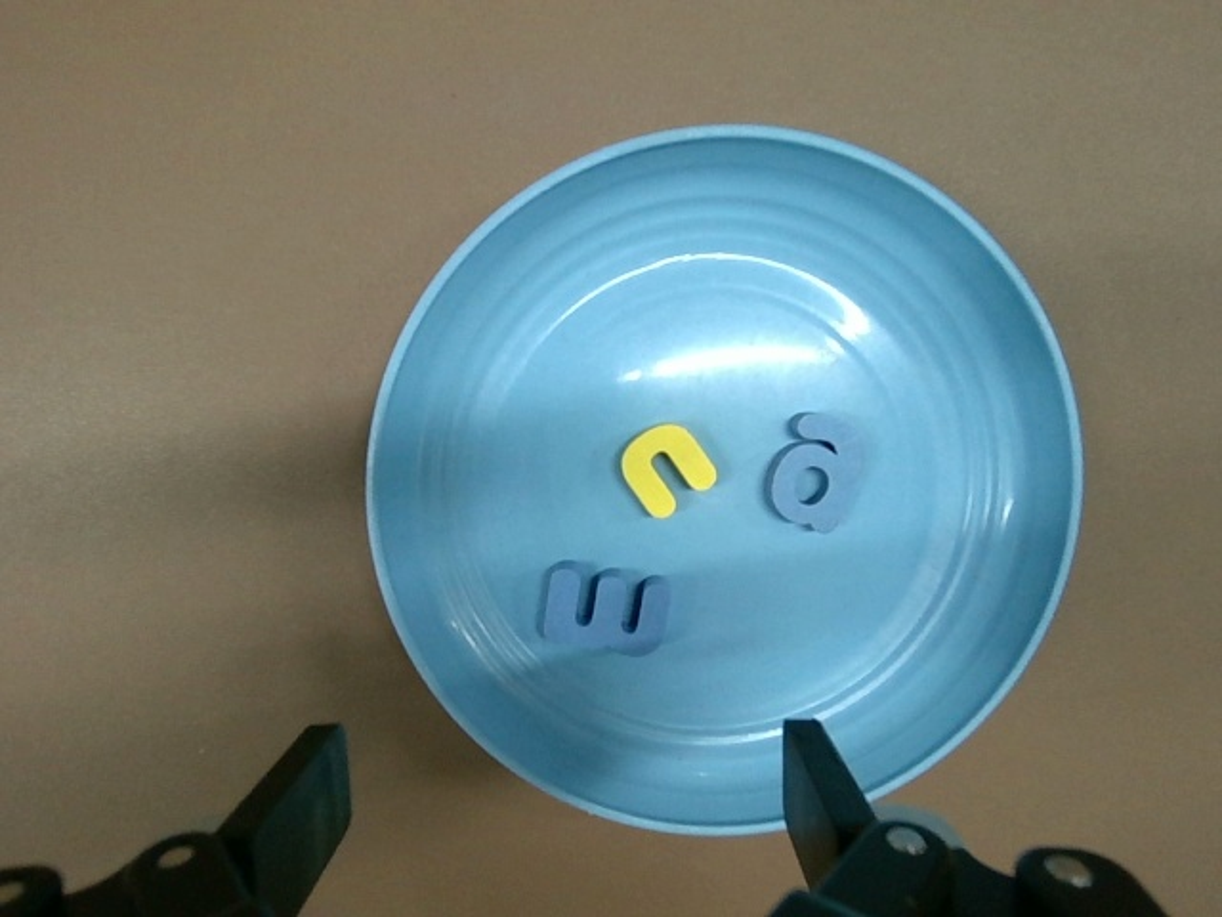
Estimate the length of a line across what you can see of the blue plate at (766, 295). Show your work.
True size ≈ 19.4 cm
Edges: (383, 587), (1065, 368)
Size in the image = √((1065 − 383)² + (587 − 368)²) = 716 px
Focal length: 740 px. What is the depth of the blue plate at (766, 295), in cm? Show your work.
Distance = focal length × true size / size in the image = 740 × 19.4 / 716 = 20.1 cm
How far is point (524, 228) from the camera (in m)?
0.197
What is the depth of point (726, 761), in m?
0.225
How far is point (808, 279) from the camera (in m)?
0.214
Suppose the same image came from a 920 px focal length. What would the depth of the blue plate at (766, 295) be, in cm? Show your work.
Distance = focal length × true size / size in the image = 920 × 19.4 / 716 = 24.9 cm
